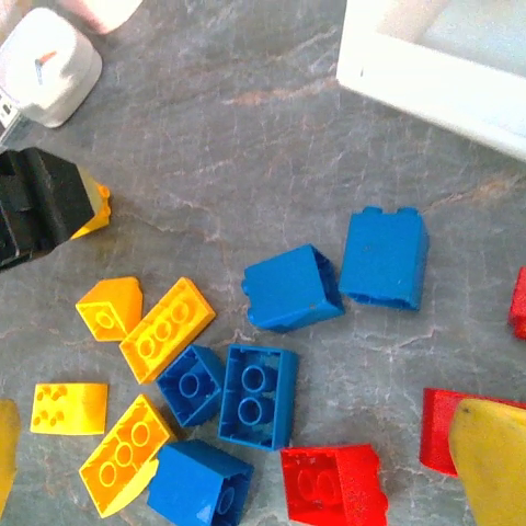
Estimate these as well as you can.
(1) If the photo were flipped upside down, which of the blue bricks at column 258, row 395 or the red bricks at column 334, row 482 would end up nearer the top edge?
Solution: The red bricks
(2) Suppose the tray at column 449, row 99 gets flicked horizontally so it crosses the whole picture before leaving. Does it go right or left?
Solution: Left
